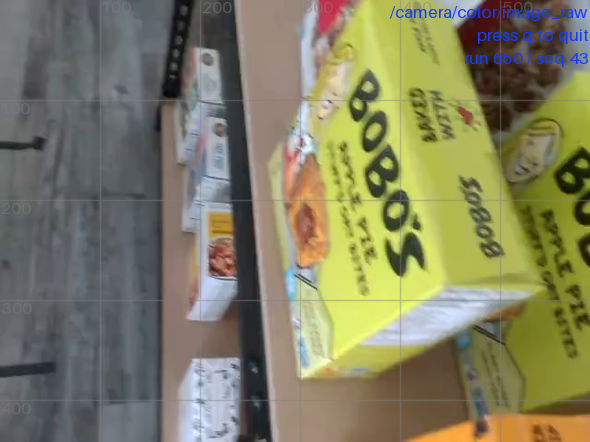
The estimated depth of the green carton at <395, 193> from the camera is 23.3 cm.
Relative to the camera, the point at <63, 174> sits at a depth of 112.1 cm.
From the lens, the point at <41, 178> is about 110.4 cm away.
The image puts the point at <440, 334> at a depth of 26.5 cm.
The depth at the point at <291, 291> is 33.3 cm.
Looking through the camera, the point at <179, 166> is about 113.0 cm away.
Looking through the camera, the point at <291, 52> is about 44.9 cm away.
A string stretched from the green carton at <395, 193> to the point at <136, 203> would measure 97.8 cm.
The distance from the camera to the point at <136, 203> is 113.5 cm.
